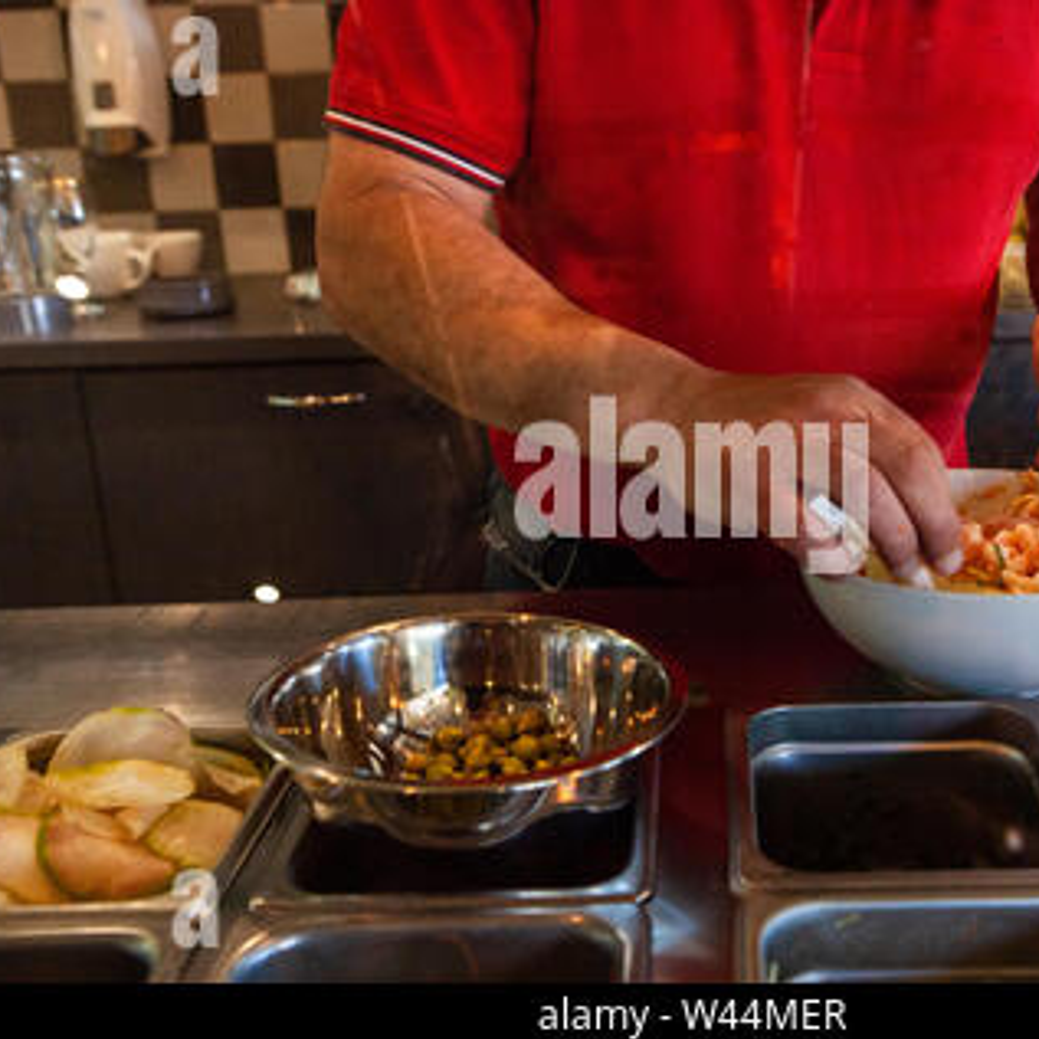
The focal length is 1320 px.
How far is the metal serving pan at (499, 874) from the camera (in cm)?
73.0
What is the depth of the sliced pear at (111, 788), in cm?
78.6
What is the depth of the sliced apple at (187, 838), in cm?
75.4
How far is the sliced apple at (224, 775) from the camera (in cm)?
82.2
